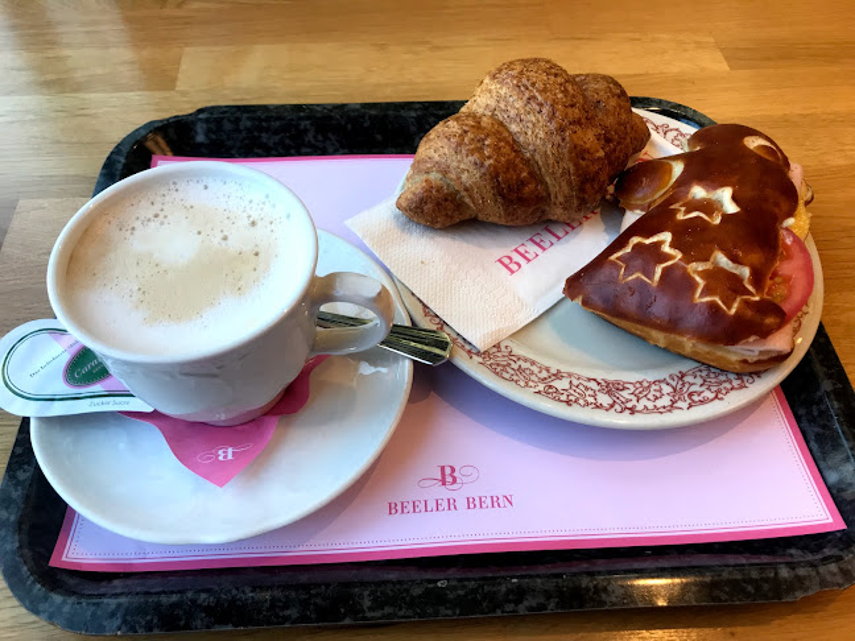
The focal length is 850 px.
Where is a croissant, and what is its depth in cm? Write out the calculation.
Location: (525, 148)
Edge pixels: (396, 203), (631, 111)
Size in the image = sqrt((631 - 396)^2 + (203 - 111)^2) = 252 px
Physical size: about 13.2 cm
Depth = focal length * physical size / size in the image = 850 * 13.2 / 252 = 44.5 cm
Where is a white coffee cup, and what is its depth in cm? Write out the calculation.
Location: (224, 340)
Edge pixels: (53, 251), (383, 338)
Size in the image = sqrt((383 - 53)^2 + (338 - 251)^2) = 341 px
Physical size: about 13.0 cm
Depth = focal length * physical size / size in the image = 850 * 13.0 / 341 = 32.4 cm
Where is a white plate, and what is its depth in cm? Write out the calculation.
Location: (614, 360)
Edge pixels: (451, 360), (796, 360)
Size in the image = 796 - 451 = 345 px
Physical size: about 16.0 cm
Depth = focal length * physical size / size in the image = 850 * 16.0 / 345 = 39.4 cm
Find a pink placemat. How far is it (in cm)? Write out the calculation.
Location: (506, 466)
Edge pixels: (70, 512), (822, 486)
Size in the image = sqrt((822 - 70)^2 + (512 - 486)^2) = 752 px
Physical size: about 33.3 cm
Depth = focal length * physical size / size in the image = 850 * 33.3 / 752 = 37.6 cm
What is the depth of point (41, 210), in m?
0.492
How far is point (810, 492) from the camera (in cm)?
37.9
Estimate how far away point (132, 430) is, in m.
0.363
